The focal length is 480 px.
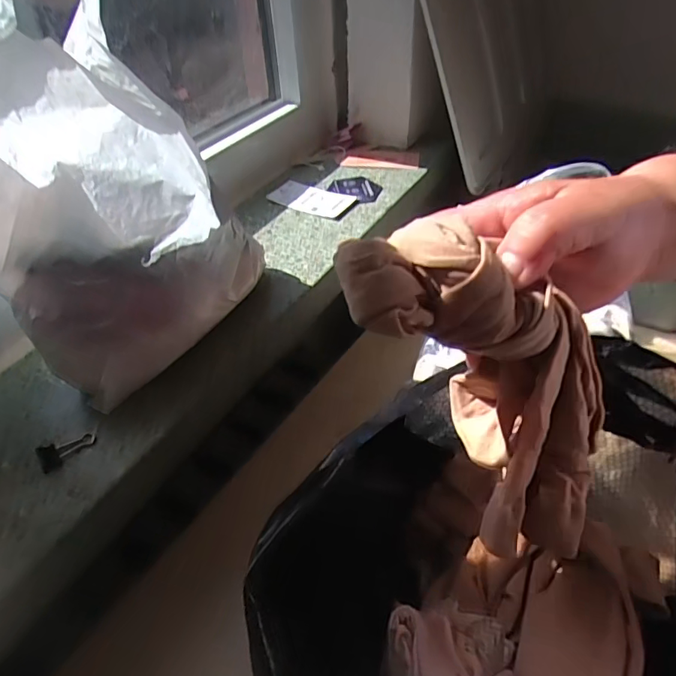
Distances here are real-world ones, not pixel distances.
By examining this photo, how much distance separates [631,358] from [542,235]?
15.2 cm

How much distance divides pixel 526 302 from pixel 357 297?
2.74 inches

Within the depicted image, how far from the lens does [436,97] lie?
2.022ft

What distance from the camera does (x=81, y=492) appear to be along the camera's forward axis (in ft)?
1.01

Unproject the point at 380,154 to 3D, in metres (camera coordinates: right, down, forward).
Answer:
(0.059, -0.254, 0.662)

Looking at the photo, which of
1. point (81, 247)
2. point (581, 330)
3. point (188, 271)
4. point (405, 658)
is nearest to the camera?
point (581, 330)

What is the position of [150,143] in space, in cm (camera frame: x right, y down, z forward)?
(-11.6, -12.0, 29.6)

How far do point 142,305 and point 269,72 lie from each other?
467 mm

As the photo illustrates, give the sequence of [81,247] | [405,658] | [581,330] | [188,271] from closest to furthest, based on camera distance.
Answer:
[581,330], [405,658], [81,247], [188,271]

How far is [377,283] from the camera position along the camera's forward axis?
0.574 feet

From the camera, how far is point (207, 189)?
357 mm

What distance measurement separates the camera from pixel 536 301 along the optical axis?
19.1cm

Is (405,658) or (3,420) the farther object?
(3,420)

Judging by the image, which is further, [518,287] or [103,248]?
[103,248]

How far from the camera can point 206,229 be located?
0.34 meters

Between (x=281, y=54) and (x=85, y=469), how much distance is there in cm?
55.3

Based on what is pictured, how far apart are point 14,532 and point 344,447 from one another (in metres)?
0.21

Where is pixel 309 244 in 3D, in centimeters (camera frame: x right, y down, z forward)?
(-3.0, -9.9, 51.1)

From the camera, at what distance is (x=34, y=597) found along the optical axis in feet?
0.90

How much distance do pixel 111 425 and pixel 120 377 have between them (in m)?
0.04

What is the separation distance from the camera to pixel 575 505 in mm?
236

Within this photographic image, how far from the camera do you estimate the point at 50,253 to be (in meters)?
0.30
